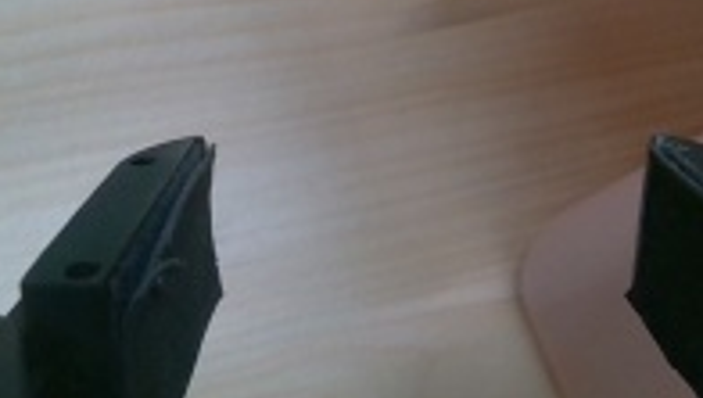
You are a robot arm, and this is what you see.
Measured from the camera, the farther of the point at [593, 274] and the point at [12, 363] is the point at [593, 274].
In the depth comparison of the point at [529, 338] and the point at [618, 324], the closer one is the point at [618, 324].
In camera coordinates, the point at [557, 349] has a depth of 21.1 cm.
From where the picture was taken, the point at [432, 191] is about 22.3 cm away.
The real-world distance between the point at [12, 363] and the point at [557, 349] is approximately 16.9 cm.
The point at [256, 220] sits 20.8 cm from the camera.
